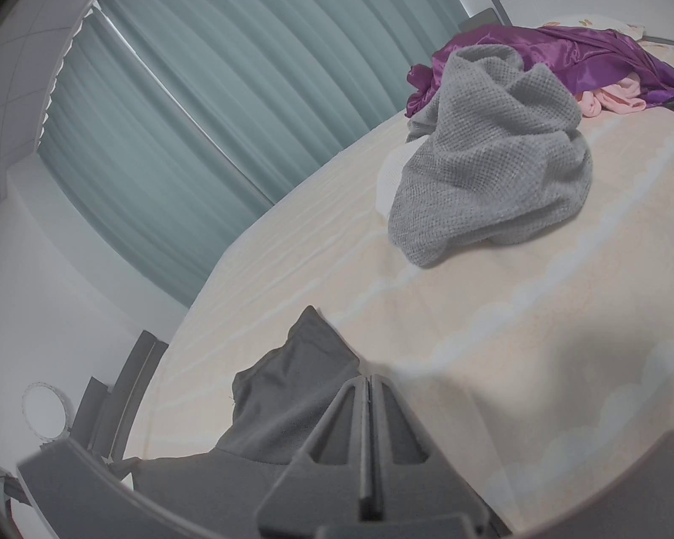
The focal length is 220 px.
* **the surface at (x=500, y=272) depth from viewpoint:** 11.4 cm
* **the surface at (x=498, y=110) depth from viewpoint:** 9.7 cm
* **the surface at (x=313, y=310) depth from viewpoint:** 21.5 cm
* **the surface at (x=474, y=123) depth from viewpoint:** 11.2 cm
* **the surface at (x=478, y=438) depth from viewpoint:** 7.2 cm
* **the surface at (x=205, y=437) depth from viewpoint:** 21.2 cm
